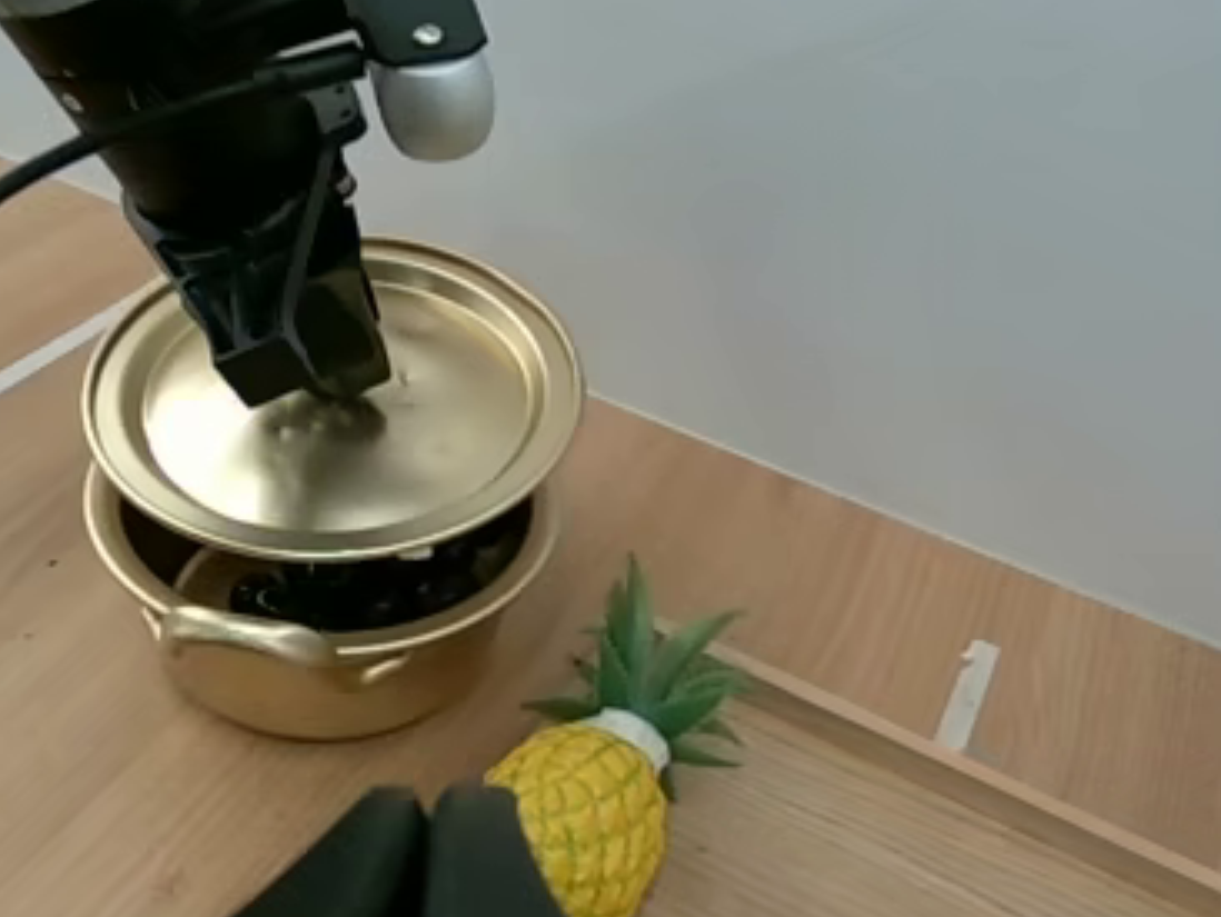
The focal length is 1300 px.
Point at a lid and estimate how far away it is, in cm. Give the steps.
Position in the image: (301, 478)
Opposite edges: (96, 458), (575, 354)
Span in the image = √((575 - 96)² + (458 - 354)²) = 490 px
Actual span ≈ 16.7 cm
Depth = focal length × actual span / span in the image = 1300 × 16.7 / 490 = 44.3 cm
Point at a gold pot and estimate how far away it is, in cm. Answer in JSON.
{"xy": [281, 678], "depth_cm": 41.6}
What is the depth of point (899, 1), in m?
0.482
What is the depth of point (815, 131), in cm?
52.4
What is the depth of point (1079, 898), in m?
0.441
